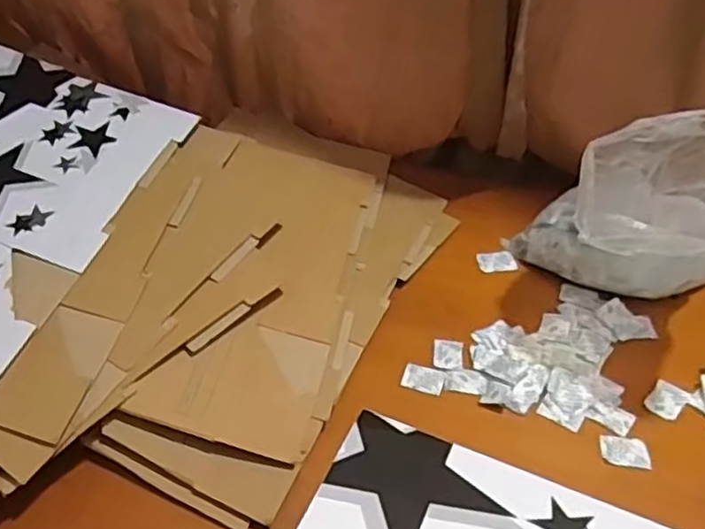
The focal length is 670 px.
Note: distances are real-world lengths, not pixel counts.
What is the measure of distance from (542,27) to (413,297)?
1.027 feet

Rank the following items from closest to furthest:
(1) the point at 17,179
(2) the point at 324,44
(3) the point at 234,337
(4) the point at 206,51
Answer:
(3) the point at 234,337
(1) the point at 17,179
(2) the point at 324,44
(4) the point at 206,51

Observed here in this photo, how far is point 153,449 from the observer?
59.6cm

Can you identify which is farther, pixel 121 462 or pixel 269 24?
pixel 269 24

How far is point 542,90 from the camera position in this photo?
0.806 meters

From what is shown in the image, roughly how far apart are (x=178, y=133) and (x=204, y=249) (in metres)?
0.189

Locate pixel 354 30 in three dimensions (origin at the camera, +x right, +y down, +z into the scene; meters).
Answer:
(-0.001, -0.273, 0.812)

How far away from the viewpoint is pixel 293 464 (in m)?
0.610

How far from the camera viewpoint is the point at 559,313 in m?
0.770

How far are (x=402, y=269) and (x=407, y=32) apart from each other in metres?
0.276

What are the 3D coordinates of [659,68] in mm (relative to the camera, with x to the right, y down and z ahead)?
(308, -199, 755)

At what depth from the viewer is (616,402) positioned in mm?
692

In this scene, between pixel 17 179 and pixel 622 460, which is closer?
pixel 622 460

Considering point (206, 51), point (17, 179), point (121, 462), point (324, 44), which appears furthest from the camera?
point (206, 51)

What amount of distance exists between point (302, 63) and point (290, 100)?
0.236 feet

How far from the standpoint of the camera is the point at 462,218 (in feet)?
2.836

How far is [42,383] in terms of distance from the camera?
1.910ft

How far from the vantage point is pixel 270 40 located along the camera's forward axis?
84.1 cm

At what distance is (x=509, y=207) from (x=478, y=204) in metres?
0.040

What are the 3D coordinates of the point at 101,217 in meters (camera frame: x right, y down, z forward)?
(-0.276, -0.053, 0.712)

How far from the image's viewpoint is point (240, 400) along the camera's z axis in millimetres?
632

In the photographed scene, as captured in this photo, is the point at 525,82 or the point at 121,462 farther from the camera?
the point at 525,82

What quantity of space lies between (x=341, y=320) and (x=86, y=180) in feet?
1.106
